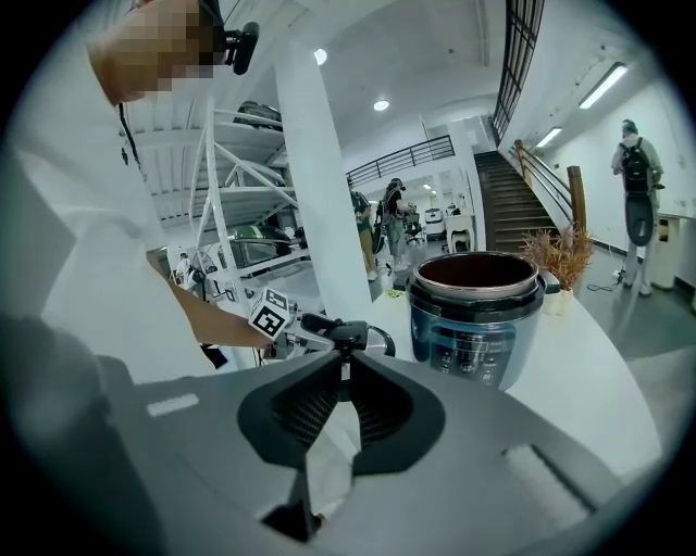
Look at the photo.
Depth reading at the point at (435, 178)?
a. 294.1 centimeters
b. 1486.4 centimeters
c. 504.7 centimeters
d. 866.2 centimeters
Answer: c
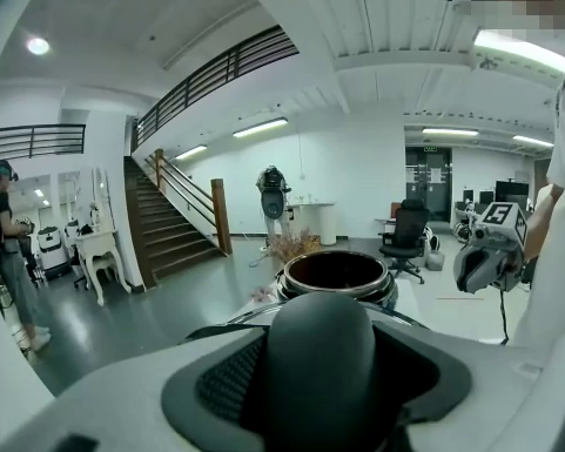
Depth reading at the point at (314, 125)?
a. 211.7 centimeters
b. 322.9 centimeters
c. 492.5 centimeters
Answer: b
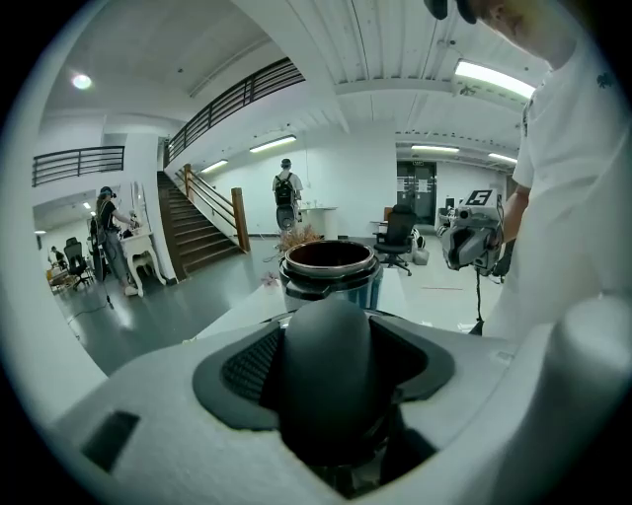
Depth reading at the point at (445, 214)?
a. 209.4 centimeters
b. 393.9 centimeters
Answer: b
